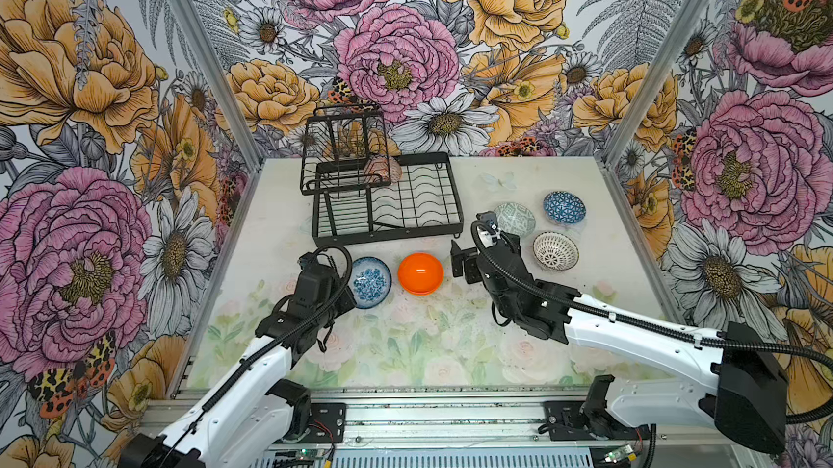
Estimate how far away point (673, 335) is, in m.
0.463
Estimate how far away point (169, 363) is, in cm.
84.4
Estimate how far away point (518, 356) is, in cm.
84.1
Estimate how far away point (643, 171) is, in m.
1.119
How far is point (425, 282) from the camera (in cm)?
91.3
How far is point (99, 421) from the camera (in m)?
0.657
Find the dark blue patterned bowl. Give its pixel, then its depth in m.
(564, 208), 1.090 m
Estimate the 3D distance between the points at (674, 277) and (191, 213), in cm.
125.2
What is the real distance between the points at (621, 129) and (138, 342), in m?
1.368
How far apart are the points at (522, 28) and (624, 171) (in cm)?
59.8
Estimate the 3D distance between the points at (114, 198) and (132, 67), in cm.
26.0
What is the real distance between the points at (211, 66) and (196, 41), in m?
0.069
